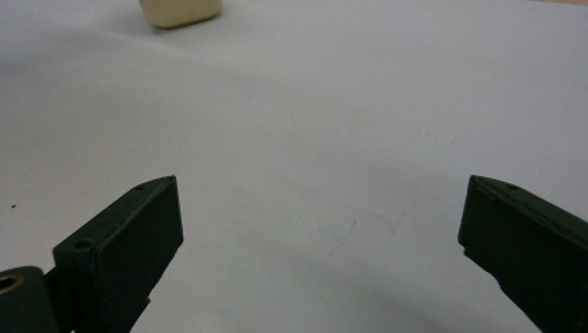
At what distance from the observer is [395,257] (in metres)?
0.133

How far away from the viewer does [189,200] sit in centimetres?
16.4

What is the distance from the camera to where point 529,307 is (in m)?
0.071

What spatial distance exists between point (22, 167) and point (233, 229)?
154 mm

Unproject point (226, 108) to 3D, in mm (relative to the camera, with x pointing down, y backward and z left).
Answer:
(-41, -217, 48)

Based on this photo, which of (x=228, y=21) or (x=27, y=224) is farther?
(x=228, y=21)

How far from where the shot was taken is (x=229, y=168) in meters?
0.177

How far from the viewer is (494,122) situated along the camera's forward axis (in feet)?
0.609

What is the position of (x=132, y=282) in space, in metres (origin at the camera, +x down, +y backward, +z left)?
(0.027, -0.069, 0.037)

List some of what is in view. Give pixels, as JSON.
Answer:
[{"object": "cream cup", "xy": [180, 13]}]

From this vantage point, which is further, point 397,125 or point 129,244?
point 397,125

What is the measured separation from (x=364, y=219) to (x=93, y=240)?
115mm

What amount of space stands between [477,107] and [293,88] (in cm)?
12.6

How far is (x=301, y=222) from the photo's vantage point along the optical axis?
149 millimetres

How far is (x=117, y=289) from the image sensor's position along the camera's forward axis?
6.4cm

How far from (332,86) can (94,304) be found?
19.9cm

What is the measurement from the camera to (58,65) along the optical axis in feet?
0.929

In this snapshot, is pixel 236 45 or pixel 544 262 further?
pixel 236 45
